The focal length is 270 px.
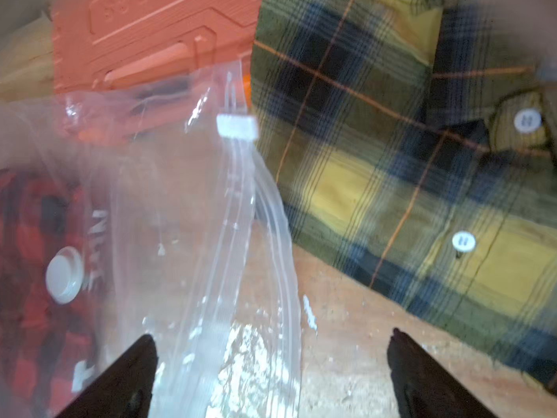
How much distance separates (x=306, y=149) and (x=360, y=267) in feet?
0.330

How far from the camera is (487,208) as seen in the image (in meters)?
0.174

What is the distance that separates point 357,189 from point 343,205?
16 millimetres

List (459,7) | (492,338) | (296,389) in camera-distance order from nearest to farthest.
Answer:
(459,7)
(492,338)
(296,389)

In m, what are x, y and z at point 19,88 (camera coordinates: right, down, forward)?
(-0.401, -0.175, 0.397)

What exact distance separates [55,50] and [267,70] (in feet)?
0.860

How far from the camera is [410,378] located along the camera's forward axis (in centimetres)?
8.6

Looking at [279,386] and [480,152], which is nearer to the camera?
[480,152]

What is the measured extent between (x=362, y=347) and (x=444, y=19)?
232mm

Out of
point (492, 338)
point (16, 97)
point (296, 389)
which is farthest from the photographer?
point (16, 97)

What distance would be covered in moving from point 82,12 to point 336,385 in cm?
42.4

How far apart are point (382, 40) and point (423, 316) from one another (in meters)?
0.192

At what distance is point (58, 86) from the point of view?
282 mm

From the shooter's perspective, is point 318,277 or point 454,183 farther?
point 318,277

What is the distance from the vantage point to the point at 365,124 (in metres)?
0.191

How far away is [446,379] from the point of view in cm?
7.4

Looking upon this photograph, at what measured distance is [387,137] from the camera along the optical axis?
0.626 ft

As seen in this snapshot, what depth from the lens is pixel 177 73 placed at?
23.4 cm

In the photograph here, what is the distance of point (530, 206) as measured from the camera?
0.543 ft

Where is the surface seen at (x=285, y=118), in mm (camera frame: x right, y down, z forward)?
(6, -66, 207)

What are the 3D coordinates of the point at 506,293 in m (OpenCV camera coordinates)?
(0.151, 0.052, 0.180)

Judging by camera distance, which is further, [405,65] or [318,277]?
[318,277]

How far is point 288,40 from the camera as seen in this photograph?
192 mm
